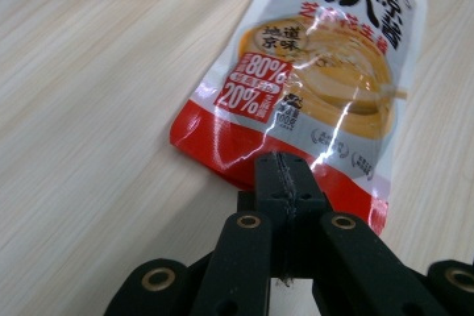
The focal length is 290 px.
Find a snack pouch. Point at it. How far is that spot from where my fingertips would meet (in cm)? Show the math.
Where the fingertips would meet: pixel (277, 177), depth ≈ 11.4 cm
Snack pouch: pixel (300, 94), depth ≈ 12.3 cm
Ahead = object depth − fingertip depth = 12.3 − 11.4 = 0.9 cm
Right of the fingertips ≈ 1.1 cm
Down from the fingertips ≈ -3.5 cm
Straight-line distance = √(ahead² + right² + down²) = √(0.9² + 1.1² + (-3.5)²) = 3.8 cm
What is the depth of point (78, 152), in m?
0.106
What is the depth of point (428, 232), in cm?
13.1
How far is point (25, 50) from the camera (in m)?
0.112
